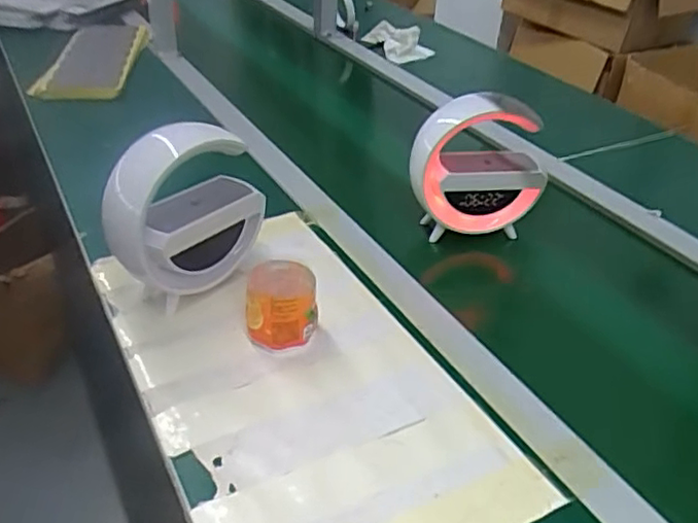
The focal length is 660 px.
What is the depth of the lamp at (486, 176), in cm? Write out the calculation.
Edge pixels: (479, 91), (479, 234)
Real size ≈ 16.0 cm
Size in pixels = 234 - 91 = 143 px
Distance from the camera = focal length * real size / size in pixels = 660 * 16.0 / 143 = 73.8 cm
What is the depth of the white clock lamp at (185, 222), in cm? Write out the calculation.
Edge pixels: (117, 261), (244, 143)
Real size ≈ 16.3 cm
Size in pixels = sqrt((244 - 117)^2 + (261 - 143)^2) = 173 px
Distance from the camera = focal length * real size / size in pixels = 660 * 16.3 / 173 = 62.2 cm
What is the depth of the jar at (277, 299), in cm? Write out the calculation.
Edge pixels: (280, 259), (280, 350)
Real size ≈ 8.1 cm
Size in pixels = 350 - 259 = 91 px
Distance from the camera = focal length * real size / size in pixels = 660 * 8.1 / 91 = 58.7 cm
